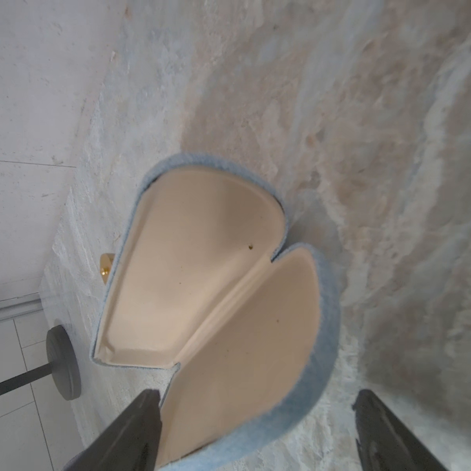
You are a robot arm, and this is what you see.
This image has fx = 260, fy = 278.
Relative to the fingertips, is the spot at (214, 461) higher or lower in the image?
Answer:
lower
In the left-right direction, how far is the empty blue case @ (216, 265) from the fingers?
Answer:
0.9in left
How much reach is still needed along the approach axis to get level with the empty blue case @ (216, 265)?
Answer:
~2.2in
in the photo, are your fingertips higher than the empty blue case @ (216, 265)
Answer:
no
